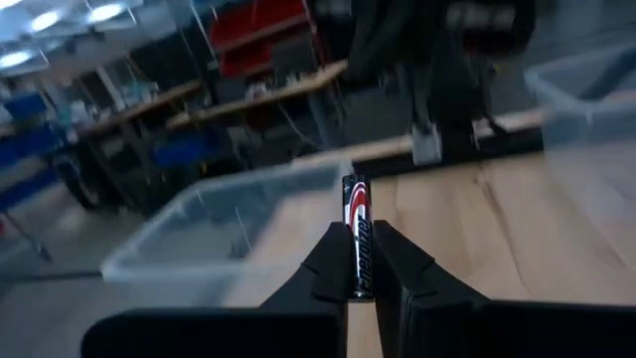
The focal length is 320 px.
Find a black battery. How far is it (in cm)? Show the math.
Position in the image: (356, 188)
Edges: (357, 175), (358, 300)
Size in the image = √((358 − 357)² + (300 − 175)²) = 125 px
Real size ≈ 3.9 cm
Distance = focal length × real size ÷ size in the image = 320 × 3.9 ÷ 125 = 10.0 cm
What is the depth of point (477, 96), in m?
0.517
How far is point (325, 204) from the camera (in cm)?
60.9
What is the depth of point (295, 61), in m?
2.764
